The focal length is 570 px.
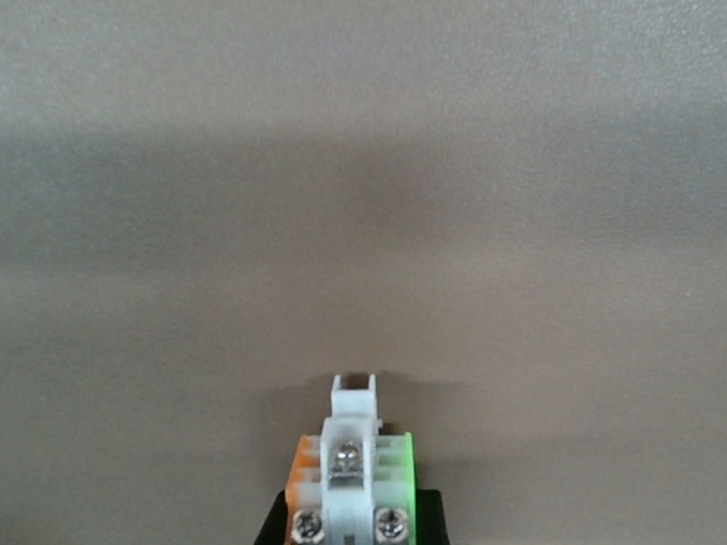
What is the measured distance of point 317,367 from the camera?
5.83 inches

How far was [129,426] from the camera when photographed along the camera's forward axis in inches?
6.08

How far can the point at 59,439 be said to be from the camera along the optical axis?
0.513 ft

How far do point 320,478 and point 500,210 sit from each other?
7.8 centimetres

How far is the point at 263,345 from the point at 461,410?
5.5 cm

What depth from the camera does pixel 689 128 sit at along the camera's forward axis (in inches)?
5.07

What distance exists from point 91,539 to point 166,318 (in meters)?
0.076

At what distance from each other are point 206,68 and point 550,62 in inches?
2.97

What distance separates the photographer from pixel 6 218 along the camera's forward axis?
0.140m

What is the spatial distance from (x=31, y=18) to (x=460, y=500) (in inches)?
6.20

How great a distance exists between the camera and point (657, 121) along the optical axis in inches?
5.06

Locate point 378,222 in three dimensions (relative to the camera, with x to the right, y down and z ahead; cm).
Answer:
(0.4, -1.2, 13.7)

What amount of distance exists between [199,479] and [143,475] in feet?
0.051

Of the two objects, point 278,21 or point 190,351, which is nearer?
point 278,21

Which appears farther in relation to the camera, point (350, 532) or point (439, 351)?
point (439, 351)

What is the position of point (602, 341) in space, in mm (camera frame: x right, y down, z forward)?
(62, 18, 144)

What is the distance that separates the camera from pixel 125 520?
0.536 ft

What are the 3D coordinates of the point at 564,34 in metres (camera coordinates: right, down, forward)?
(0.044, -0.052, 0.124)

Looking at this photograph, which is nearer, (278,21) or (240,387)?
(278,21)

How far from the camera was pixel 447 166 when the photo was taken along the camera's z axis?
0.133 m

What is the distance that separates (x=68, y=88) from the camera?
13.1 centimetres
